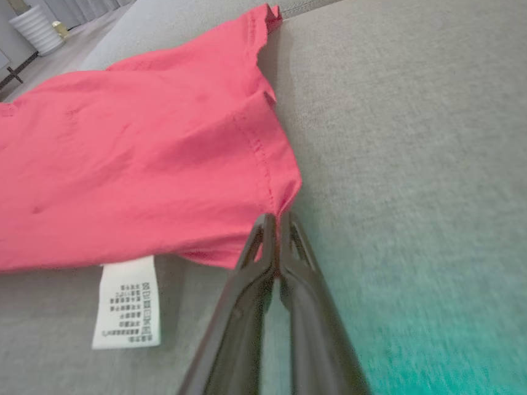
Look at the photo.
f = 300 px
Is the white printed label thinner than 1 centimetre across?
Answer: No
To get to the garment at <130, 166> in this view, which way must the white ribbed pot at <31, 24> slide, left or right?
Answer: Right
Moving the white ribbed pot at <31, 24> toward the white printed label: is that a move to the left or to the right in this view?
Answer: Right
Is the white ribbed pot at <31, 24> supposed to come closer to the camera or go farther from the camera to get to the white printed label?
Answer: Closer
